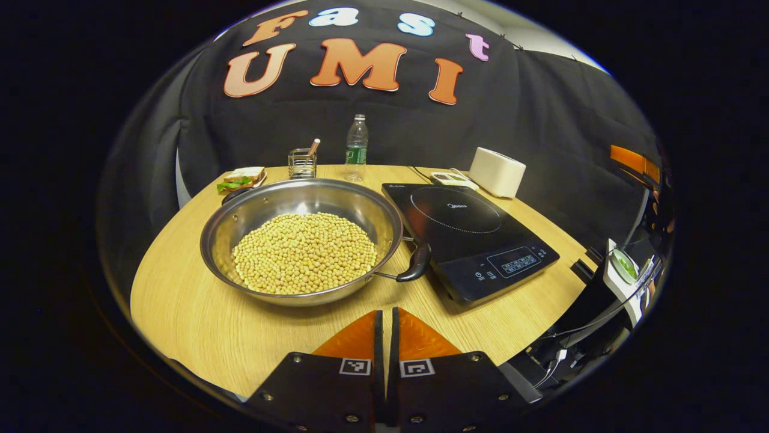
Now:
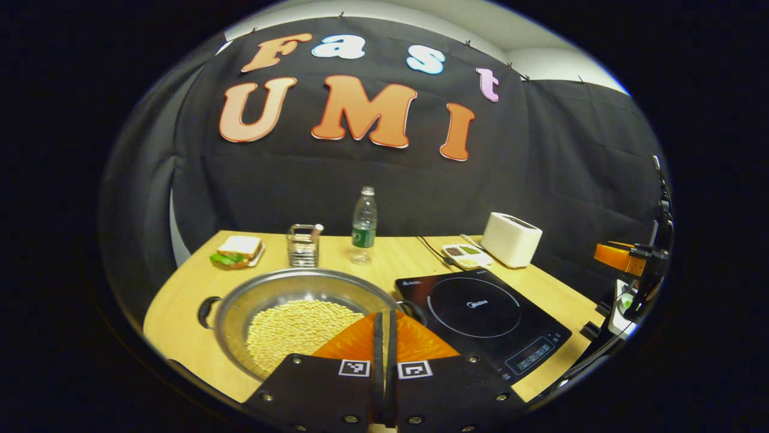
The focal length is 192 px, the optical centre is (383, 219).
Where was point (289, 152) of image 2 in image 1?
[289, 99]
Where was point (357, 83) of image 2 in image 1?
[351, 43]
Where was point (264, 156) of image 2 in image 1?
[266, 104]
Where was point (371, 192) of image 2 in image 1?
[362, 118]
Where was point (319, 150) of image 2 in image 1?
[317, 95]
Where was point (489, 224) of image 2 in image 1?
[476, 156]
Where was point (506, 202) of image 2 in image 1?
[495, 146]
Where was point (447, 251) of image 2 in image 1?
[435, 176]
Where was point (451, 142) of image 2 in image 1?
[440, 89]
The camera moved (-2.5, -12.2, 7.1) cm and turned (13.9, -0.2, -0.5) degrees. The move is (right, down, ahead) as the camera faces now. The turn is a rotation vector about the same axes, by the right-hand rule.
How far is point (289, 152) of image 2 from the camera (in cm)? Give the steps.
Match in image 1: (289, 99)
Lens distortion: too large to triangulate
Depth ≈ 59.9 cm
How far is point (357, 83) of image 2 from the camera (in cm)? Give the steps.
Match in image 1: (351, 43)
Lens distortion: too large to triangulate
Depth ≈ 53.9 cm
